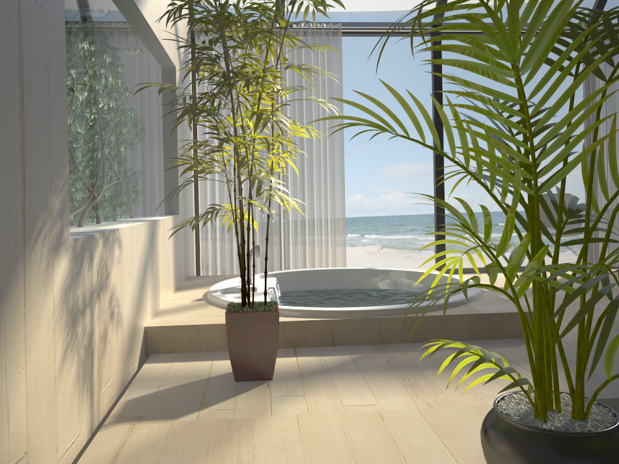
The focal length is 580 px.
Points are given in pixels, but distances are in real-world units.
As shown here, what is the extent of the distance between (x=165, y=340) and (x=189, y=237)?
1807 mm

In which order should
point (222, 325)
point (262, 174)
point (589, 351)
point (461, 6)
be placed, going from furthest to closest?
point (222, 325) > point (262, 174) > point (589, 351) > point (461, 6)

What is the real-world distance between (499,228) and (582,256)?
14.4 m

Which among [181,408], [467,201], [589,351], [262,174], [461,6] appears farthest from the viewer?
[467,201]

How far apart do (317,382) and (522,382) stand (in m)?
1.14

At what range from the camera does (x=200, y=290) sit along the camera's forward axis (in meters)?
3.57

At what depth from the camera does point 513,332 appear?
2756 mm

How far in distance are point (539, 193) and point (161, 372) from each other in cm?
173

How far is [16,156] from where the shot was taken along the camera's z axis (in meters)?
1.23

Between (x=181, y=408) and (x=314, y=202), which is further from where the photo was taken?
(x=314, y=202)

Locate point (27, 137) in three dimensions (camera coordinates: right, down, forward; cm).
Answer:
(-64, -21, 129)

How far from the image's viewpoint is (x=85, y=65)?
189 centimetres

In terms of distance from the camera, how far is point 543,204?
4.57 ft

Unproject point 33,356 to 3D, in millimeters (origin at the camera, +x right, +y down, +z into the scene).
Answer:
(-629, 282, 1326)

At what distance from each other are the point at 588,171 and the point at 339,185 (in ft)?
11.8

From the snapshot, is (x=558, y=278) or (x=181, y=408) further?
(x=558, y=278)

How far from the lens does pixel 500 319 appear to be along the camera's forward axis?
2744 mm

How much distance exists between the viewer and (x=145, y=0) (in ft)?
8.87

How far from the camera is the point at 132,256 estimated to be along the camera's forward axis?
2.36m

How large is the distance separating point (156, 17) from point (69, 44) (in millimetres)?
1401

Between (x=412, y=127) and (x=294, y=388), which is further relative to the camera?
(x=412, y=127)

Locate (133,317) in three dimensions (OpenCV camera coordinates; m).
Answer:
(-0.72, 0.35, 2.36)

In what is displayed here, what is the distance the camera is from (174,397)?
6.69 ft
